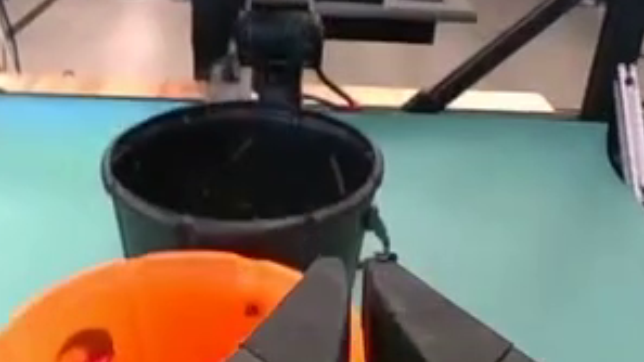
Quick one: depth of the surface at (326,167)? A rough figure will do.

Approximately 52 cm.

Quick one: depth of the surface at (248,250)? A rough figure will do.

Approximately 38 cm.

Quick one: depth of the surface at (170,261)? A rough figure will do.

Approximately 35 cm.

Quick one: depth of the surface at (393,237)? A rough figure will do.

Approximately 62 cm.

